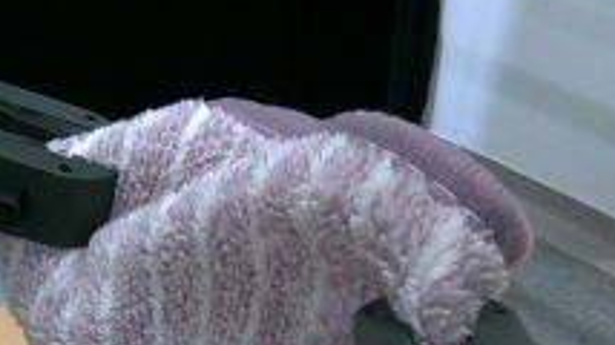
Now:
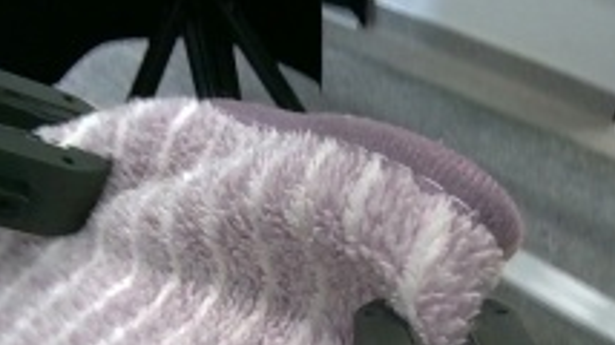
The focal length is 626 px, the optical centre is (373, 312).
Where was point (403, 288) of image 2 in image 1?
moved
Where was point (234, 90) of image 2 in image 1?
hidden
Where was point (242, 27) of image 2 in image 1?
hidden
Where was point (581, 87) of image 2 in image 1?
[609, 223]
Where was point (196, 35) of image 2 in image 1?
hidden
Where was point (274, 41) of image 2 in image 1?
hidden
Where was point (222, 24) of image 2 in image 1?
hidden
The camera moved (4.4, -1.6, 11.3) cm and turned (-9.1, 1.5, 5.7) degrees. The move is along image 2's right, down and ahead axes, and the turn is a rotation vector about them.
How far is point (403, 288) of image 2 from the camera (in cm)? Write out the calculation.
Match in image 1: it moved, so can't triangulate
Depth by eye ≈ 11.0 cm
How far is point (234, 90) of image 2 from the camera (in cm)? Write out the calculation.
Match in image 1: hidden, so can't triangulate
Depth by eye ≈ 151.1 cm
